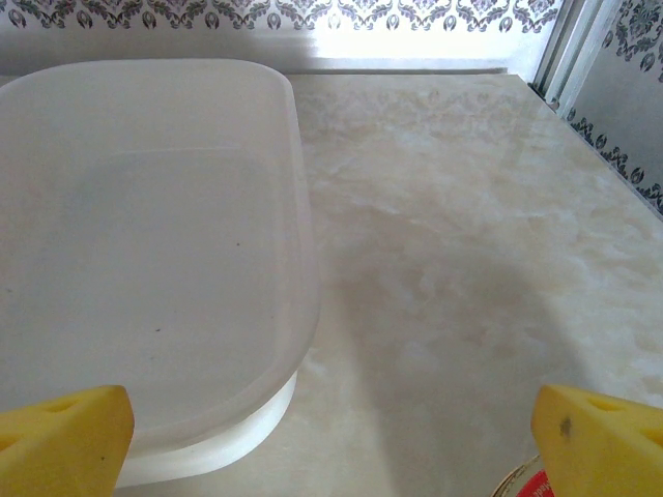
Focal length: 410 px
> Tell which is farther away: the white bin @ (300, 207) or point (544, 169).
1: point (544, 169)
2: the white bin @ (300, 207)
1
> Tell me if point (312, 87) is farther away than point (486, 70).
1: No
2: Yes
1
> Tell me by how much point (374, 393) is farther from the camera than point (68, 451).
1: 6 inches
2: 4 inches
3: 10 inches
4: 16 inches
2
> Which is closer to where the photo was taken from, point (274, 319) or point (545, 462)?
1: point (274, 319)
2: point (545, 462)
2
